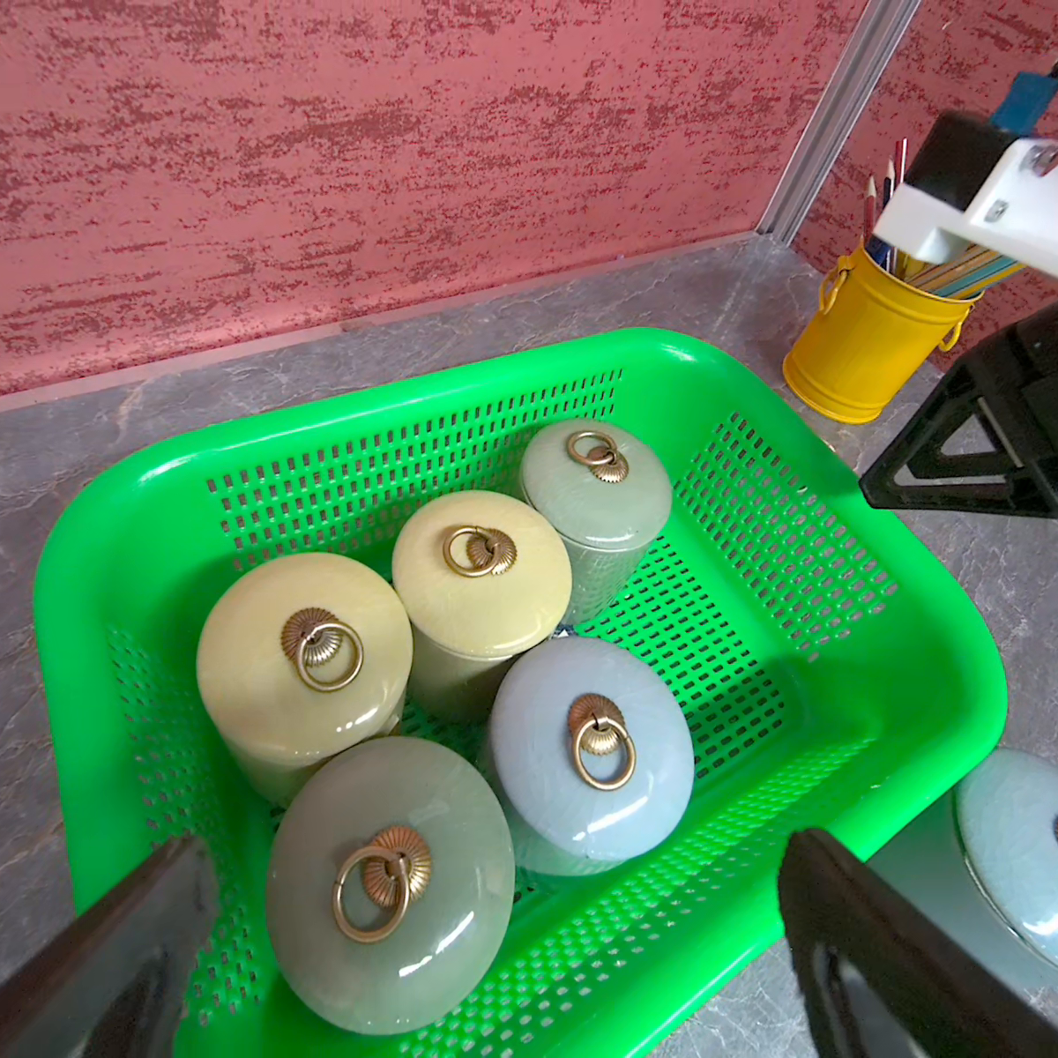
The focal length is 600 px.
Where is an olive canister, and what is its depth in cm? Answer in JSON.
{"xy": [389, 888], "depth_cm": 18.3}
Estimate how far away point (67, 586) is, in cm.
22.0
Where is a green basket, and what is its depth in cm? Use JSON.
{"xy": [940, 659], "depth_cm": 28.1}
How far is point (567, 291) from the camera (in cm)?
56.2
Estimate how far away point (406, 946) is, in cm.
17.9
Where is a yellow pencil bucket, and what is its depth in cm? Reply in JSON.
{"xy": [865, 350], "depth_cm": 47.2}
